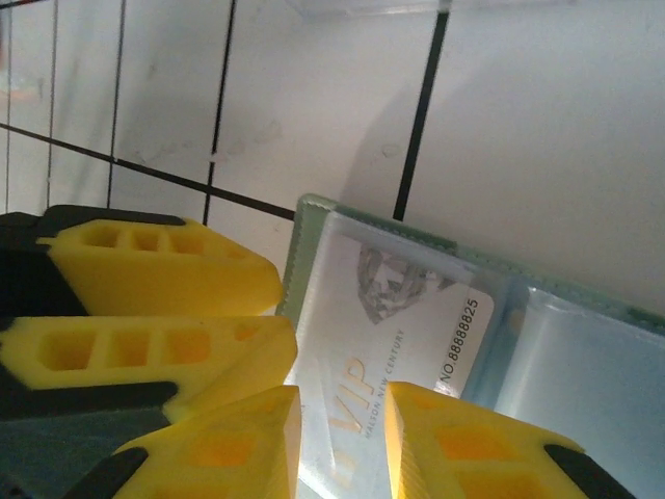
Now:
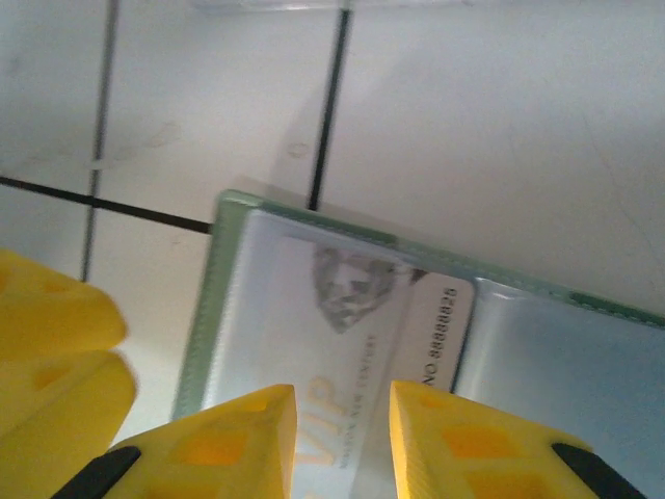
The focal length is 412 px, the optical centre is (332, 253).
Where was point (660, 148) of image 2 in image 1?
out of view
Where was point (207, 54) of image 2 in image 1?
[309, 57]
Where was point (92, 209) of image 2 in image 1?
[209, 197]
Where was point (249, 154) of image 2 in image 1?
[343, 153]
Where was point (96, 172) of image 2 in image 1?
[212, 164]
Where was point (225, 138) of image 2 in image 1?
[322, 137]
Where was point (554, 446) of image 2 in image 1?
on the gripper
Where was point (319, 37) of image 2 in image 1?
[414, 40]
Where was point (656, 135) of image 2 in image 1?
out of view
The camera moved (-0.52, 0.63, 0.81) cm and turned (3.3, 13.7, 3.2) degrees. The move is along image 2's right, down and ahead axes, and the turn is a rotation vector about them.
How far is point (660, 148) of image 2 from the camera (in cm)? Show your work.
Same point in image 1: out of view, so can't triangulate
Depth by eye ≈ 8.9 cm
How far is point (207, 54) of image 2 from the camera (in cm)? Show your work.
Same point in image 1: (309, 57)
Lens distortion: small
Corrected for the turn = (309, 57) rotated by (-3.3, -13.7, -3.2) degrees = (198, 82)
Disparity in y = 82 − 54 = 28 px
Pixels from centre = 82 − 253 = -171 px
Depth = (focal length × move down − pixels from centre × move ahead) / disparity = (412 × 0.63 − (-171) × 0.81) / 28 = (259.56 − (-138.51)) / 28 = 398.07 / 28 = 14.2 cm
